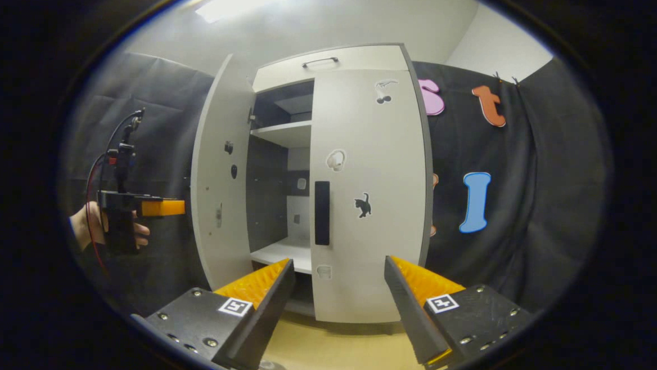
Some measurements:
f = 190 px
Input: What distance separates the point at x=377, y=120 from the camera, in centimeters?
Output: Around 36.5 cm.
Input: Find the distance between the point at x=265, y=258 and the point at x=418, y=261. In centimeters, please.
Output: Around 44.9 cm.
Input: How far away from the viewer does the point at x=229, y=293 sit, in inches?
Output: Around 3.2 in.
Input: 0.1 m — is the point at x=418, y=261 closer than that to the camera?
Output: No.
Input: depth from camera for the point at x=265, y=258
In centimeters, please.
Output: Around 51.5 cm.
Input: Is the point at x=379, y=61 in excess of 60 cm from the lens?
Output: No.
